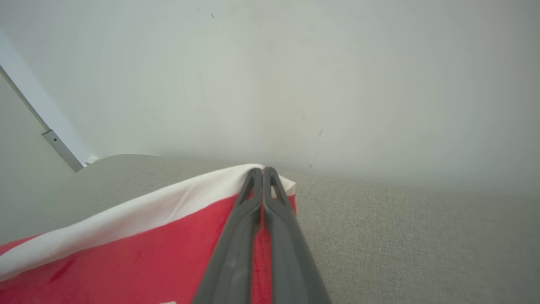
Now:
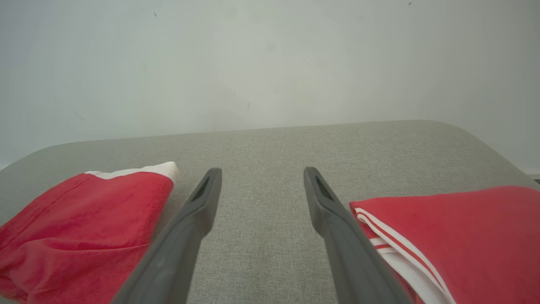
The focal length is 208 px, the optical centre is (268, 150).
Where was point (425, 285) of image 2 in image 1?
out of view
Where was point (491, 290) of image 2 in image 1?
out of view
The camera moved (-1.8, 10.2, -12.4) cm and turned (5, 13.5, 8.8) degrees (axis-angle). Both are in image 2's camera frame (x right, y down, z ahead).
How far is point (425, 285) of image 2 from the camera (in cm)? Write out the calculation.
Match in image 1: out of view, so can't triangulate
Depth by eye ≈ 14.5 cm
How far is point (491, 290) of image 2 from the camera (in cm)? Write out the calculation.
Match in image 1: out of view, so can't triangulate
Depth by eye ≈ 13.5 cm
